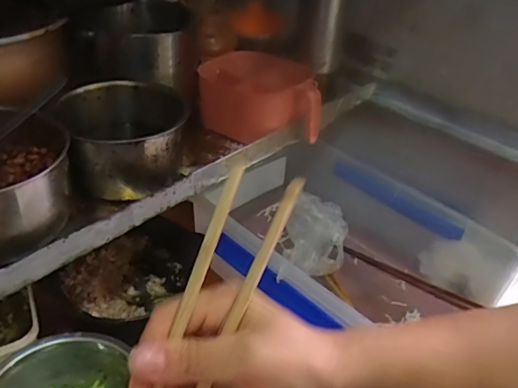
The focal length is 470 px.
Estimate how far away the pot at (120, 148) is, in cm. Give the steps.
Endpoints: (51, 110), (189, 110)
Actual span ≈ 14.3 cm
Span in the image = 189 − 51 = 138 px
Depth = focal length × actual span / span in the image = 470 × 14.3 / 138 = 48.7 cm
